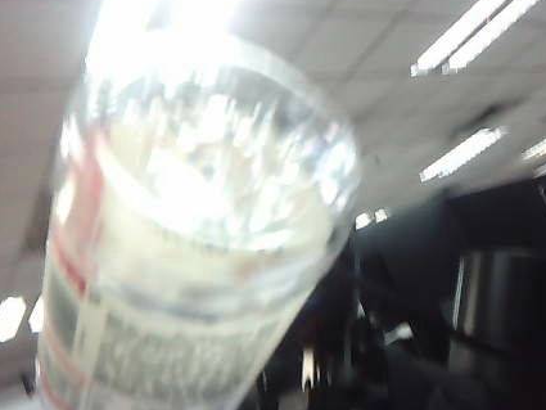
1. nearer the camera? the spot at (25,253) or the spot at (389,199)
the spot at (25,253)
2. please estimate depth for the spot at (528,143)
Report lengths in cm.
535cm
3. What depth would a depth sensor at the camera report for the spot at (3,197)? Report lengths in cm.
294cm
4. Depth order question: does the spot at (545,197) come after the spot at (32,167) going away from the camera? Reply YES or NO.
NO
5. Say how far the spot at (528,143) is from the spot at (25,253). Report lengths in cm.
433cm
